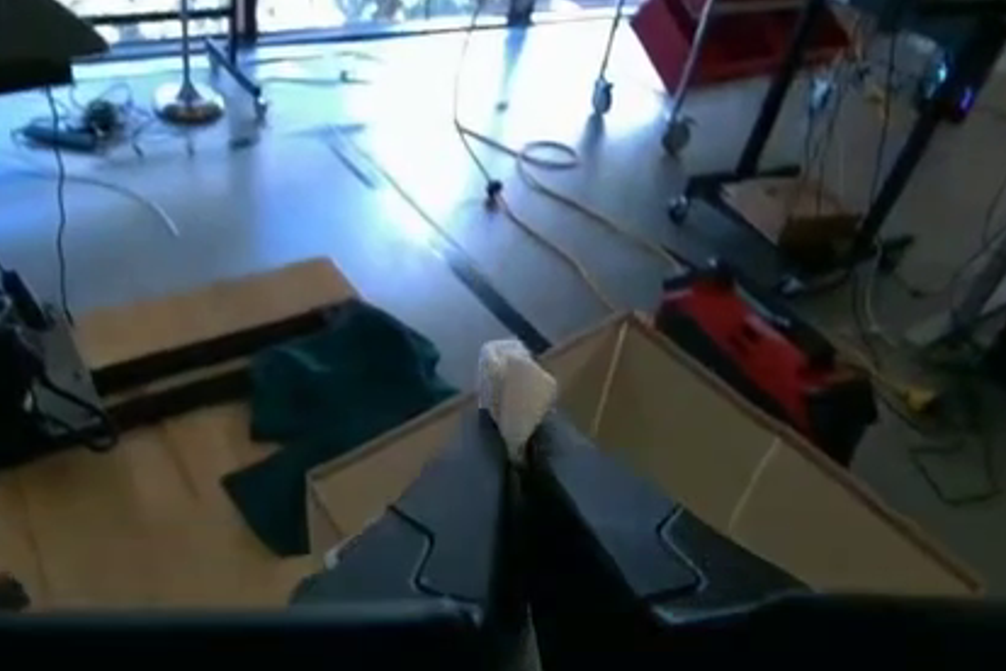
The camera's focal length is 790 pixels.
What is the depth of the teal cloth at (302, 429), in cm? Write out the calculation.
True span ≈ 23.0 cm
Opposite edges: (236, 502), (400, 324)
Span in pixels = √((400 - 236)² + (502 - 324)²) = 242 px
Depth = focal length × true span / span in pixels = 790 × 23.0 / 242 = 75.1 cm
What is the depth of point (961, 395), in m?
2.32
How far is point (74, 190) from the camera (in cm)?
255.6
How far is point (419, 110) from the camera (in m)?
3.38
